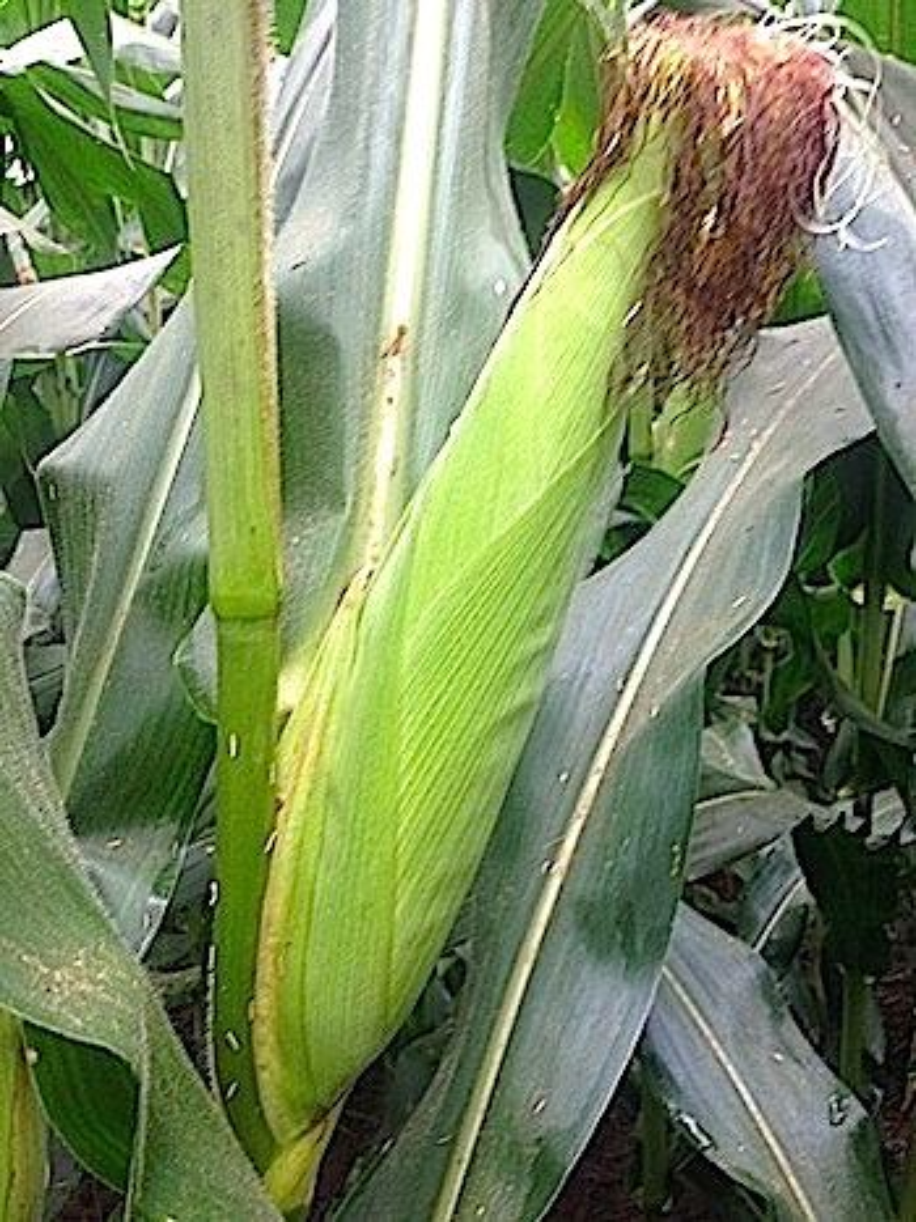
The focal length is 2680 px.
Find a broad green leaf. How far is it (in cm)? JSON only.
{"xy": [129, 626], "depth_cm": 76.0}
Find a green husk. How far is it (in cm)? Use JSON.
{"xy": [514, 550], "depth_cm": 60.5}
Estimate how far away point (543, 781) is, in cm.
76.2
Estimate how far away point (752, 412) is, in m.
0.849
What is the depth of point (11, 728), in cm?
60.2
